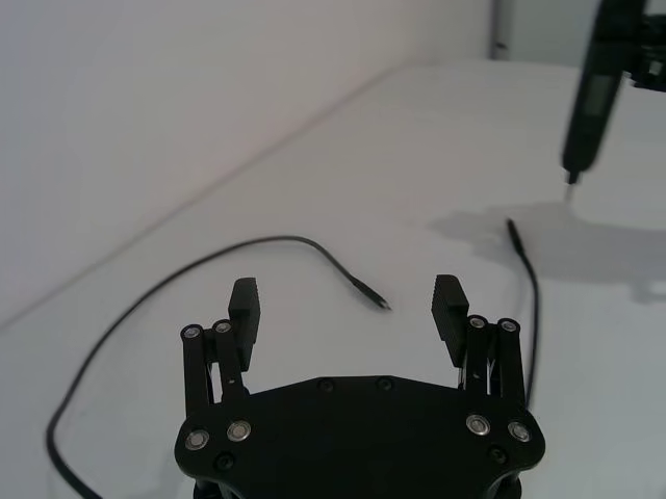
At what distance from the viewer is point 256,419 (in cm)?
10.5

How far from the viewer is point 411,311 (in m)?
0.322

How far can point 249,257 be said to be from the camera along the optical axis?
414mm

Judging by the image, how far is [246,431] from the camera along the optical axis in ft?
0.335

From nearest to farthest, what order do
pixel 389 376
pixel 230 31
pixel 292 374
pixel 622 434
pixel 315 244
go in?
pixel 389 376, pixel 622 434, pixel 292 374, pixel 315 244, pixel 230 31

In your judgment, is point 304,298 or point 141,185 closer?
point 304,298

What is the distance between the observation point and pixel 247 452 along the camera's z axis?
3.82 inches

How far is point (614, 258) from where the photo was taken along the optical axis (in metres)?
0.321

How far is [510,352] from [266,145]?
0.548m

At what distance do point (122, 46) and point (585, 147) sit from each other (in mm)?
438

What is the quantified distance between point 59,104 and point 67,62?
3.9 centimetres

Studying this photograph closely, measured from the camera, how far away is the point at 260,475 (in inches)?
3.62

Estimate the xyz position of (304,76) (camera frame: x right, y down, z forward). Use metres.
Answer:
(-0.044, -0.275, 0.642)

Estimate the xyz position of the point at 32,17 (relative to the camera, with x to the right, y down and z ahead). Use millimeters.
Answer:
(-261, -205, 355)

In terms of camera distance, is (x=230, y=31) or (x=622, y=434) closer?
(x=622, y=434)

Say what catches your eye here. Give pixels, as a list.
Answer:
- cable (261, 240)

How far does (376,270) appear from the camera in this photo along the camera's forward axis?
360mm

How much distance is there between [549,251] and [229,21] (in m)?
0.458
